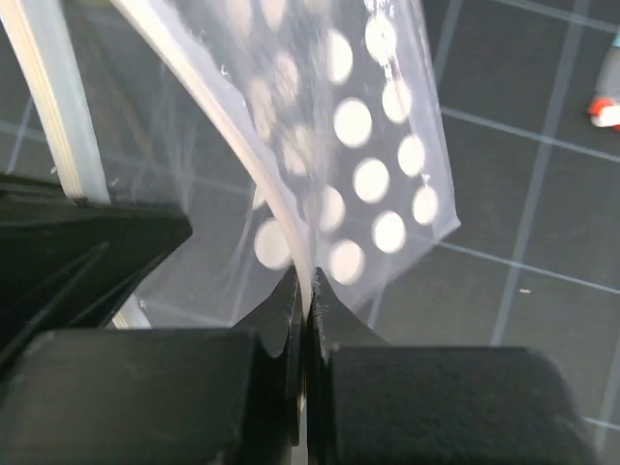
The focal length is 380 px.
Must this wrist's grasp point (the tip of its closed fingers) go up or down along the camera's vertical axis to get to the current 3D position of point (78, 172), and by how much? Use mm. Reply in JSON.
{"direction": "up", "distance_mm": 36}

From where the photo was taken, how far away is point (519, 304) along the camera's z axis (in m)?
0.31

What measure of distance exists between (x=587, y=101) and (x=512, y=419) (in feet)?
1.25

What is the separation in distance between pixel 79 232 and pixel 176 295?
0.20 meters

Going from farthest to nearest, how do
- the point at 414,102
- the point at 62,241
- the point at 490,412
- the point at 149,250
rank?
1. the point at 414,102
2. the point at 149,250
3. the point at 62,241
4. the point at 490,412

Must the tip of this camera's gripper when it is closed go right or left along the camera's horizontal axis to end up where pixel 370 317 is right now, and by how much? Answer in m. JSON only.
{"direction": "right", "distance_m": 0.051}

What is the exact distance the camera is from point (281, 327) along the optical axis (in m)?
0.09

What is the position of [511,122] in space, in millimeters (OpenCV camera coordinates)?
(168, -92, 315)

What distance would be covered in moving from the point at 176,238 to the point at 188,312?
0.17 m

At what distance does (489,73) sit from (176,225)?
293 mm

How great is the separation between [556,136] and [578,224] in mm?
76

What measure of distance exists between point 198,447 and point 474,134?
334mm

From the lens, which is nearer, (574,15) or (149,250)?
(149,250)

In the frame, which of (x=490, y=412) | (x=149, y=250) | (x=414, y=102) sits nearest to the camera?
(x=490, y=412)

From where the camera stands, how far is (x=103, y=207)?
12.3 cm

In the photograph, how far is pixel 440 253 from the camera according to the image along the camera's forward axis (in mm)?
311

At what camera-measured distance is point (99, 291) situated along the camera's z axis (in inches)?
5.15

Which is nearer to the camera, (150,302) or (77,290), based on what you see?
(77,290)

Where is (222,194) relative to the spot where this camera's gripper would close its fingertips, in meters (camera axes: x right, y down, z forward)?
(-0.069, -0.048, 0.157)

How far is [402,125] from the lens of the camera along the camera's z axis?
0.29 metres

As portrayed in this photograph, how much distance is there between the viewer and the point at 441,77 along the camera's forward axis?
31.5 cm

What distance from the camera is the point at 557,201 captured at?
0.31m

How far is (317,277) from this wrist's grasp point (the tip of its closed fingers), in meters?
0.02

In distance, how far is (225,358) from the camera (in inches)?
1.31

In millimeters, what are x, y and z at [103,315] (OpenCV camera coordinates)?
(-74, 30, 133)

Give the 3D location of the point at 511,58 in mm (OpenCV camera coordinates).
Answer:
(168, -146, 316)

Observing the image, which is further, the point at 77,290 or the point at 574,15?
the point at 574,15
